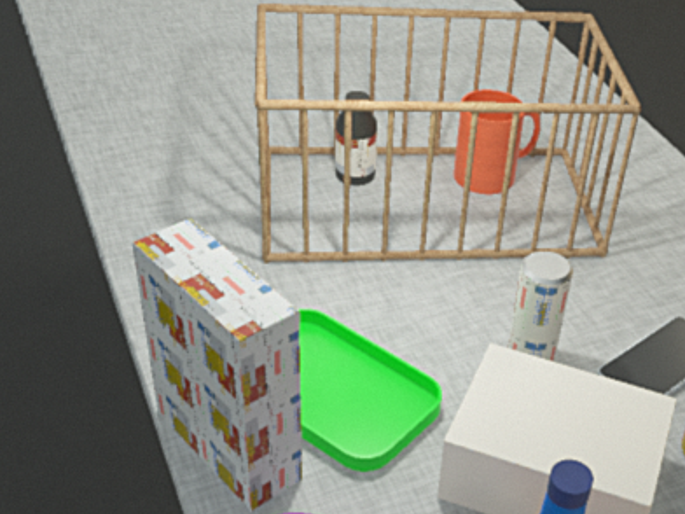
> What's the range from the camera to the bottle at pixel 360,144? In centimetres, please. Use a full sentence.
From the lens, the bottle at pixel 360,144 is about 128.9 cm away.
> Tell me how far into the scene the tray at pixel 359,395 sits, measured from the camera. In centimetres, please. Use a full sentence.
The tray at pixel 359,395 is at a depth of 102.8 cm.
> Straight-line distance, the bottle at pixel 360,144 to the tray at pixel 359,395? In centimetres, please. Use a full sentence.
The real-world distance between the bottle at pixel 360,144 and the tray at pixel 359,395 is approximately 38.7 cm.
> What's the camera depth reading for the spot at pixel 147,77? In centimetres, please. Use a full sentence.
The distance between the camera and the spot at pixel 147,77 comes out to 153.2 cm.
